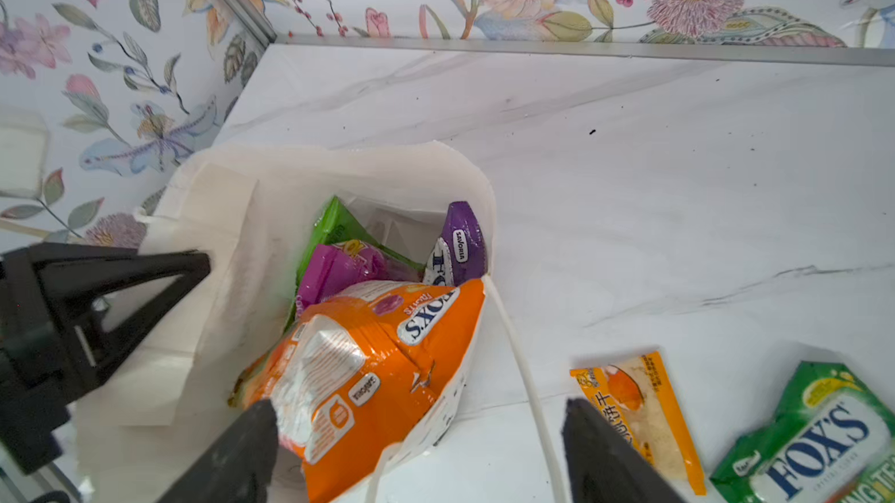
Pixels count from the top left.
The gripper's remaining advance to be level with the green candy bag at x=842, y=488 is 0.086 meters.
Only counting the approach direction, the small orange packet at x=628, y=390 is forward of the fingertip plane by 0.161 meters.
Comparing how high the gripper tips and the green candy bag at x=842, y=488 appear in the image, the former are higher.
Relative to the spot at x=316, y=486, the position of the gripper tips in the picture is higher.
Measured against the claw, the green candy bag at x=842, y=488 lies right.
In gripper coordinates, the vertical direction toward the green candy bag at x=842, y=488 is down.
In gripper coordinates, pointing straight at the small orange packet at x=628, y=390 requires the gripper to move down.
